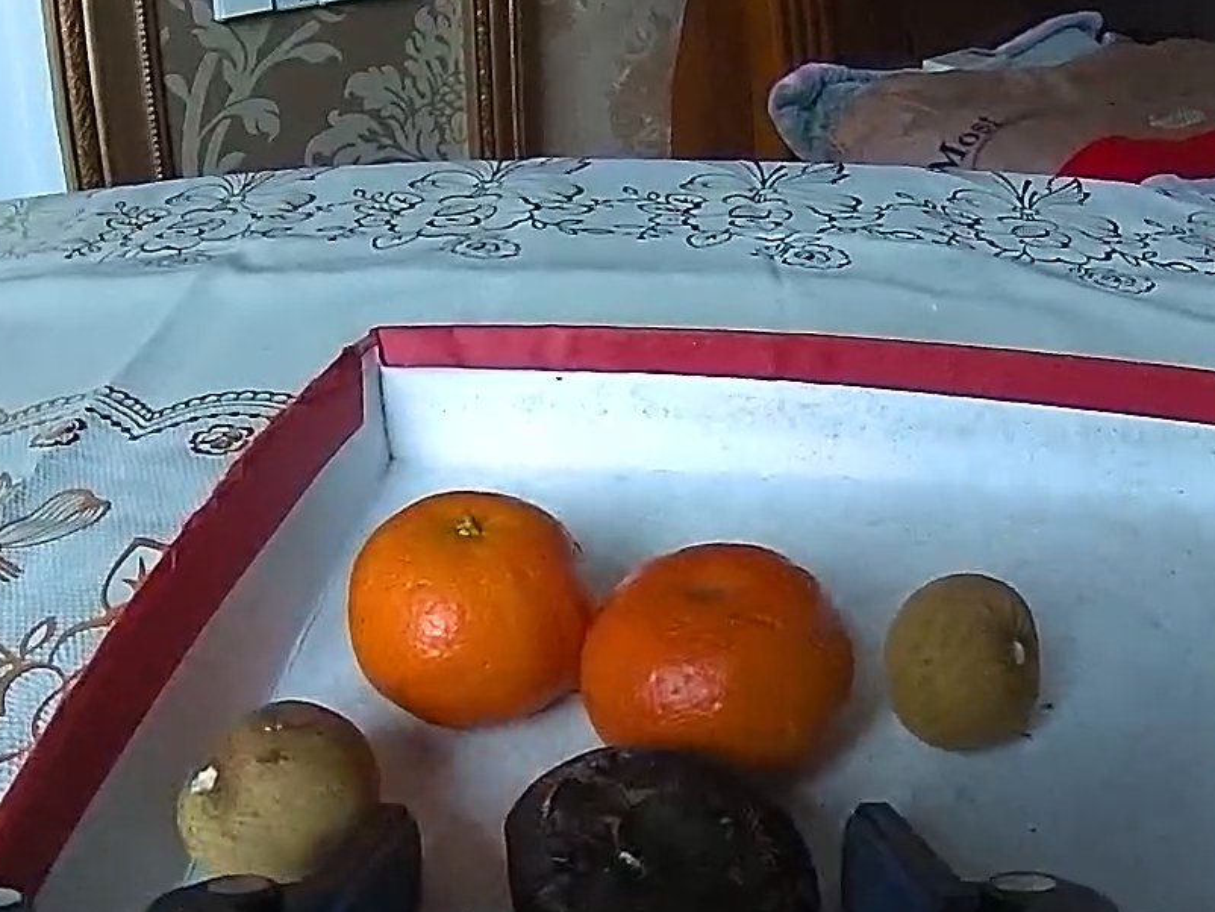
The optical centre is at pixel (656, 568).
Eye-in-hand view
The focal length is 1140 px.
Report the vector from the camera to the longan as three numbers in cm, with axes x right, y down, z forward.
5.5, 1.7, 18.2
